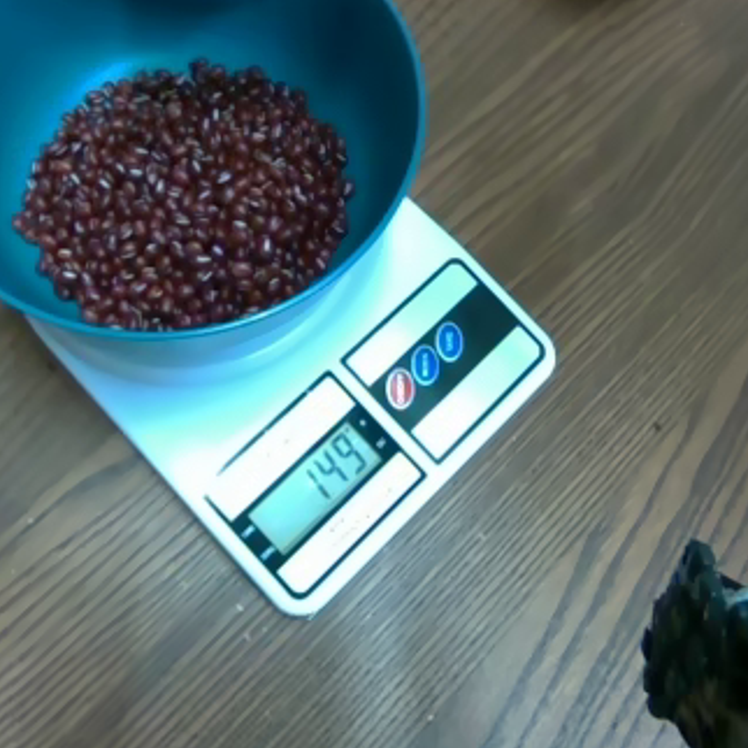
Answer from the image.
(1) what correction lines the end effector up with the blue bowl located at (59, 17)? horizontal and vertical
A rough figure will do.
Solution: Left by 10 centimeters; up by 6 centimeters.
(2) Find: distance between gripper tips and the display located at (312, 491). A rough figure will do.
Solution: 19 centimeters.
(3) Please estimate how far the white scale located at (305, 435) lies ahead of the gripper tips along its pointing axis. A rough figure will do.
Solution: 17 centimeters.
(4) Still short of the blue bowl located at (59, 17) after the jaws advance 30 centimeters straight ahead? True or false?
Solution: False.
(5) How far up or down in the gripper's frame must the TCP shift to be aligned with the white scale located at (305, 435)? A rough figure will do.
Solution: Down by 9 centimeters.
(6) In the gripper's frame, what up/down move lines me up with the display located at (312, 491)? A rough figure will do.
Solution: Down by 11 centimeters.
